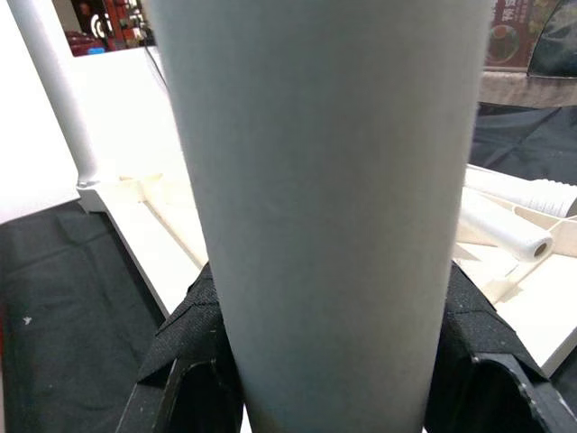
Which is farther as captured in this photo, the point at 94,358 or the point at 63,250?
the point at 63,250

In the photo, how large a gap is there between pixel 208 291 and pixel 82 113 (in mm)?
474

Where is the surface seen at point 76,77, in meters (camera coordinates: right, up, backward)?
(-0.267, 0.169, -0.452)

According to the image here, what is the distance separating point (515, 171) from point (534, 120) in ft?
0.707

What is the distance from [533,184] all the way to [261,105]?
0.356 metres

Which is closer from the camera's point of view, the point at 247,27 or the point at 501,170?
the point at 247,27

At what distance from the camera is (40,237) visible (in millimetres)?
401

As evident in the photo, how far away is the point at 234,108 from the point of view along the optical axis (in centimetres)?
4.5

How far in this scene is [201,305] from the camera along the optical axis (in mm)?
69

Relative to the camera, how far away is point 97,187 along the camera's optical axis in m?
0.432

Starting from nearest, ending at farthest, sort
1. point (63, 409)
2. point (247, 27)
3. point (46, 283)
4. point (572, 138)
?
point (247, 27) → point (63, 409) → point (46, 283) → point (572, 138)

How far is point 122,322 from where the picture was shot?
10.82 inches

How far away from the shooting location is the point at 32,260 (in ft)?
1.191

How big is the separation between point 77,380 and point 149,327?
0.176 feet

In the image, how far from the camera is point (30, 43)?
403 millimetres

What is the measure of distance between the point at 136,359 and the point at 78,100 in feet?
1.166

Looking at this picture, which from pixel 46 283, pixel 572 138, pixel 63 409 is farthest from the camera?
pixel 572 138

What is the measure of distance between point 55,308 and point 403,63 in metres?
0.338

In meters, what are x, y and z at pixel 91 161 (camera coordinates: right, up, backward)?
(-0.250, 0.065, -0.458)

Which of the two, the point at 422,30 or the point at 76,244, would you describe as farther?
the point at 76,244

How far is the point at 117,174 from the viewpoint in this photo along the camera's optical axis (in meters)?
0.455

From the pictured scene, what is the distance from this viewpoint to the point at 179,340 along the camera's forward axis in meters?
0.064

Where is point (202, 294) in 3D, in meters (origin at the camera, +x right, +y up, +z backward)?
(-0.017, -0.016, -0.072)
